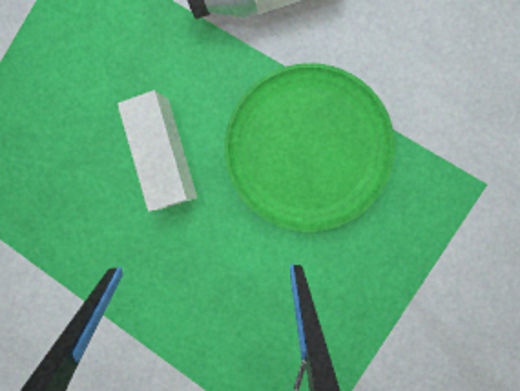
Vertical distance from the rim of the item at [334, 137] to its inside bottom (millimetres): 9
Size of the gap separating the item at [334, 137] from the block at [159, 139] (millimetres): 36
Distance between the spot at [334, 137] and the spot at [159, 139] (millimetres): 150
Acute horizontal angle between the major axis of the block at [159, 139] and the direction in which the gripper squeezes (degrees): 74
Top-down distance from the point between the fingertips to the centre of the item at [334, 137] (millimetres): 79
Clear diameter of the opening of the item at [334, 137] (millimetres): 137
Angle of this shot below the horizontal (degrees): 84
